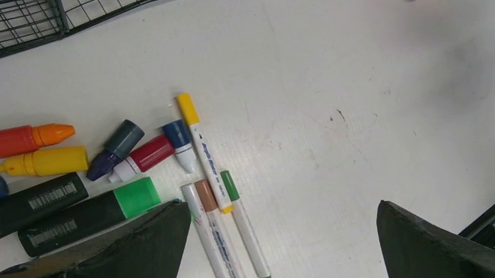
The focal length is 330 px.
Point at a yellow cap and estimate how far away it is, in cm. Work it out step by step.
Location: (185, 104)
Edge pixels: (182, 93), (193, 124)
Apparent span = sqrt((193 - 182)^2 + (124 - 93)^2) = 33 px
Physical span ≈ 3.0 cm
Distance = focal length * physical span / apparent span = 330 * 3.0 / 33 = 30.0 cm
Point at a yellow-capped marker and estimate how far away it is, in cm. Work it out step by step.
Location: (60, 161)
Edge pixels: (39, 150), (41, 175)
Apparent span = sqrt((41 - 39)^2 + (175 - 150)^2) = 25 px
Physical span ≈ 2.0 cm
Distance = focal length * physical span / apparent span = 330 * 2.0 / 25 = 26.4 cm
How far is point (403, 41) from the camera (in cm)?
45.8
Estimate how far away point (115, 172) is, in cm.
27.4
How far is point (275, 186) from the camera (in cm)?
35.5
